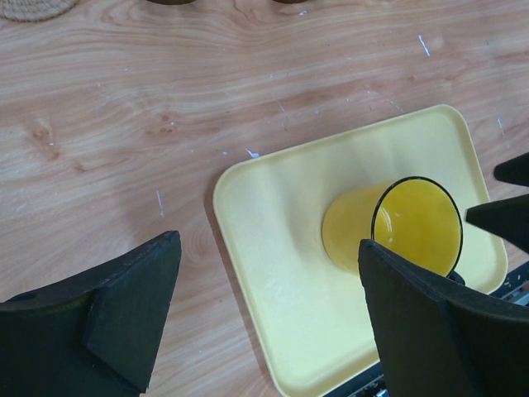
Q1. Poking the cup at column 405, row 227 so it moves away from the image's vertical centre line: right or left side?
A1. left

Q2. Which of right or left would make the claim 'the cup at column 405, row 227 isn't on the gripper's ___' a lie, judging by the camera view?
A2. right

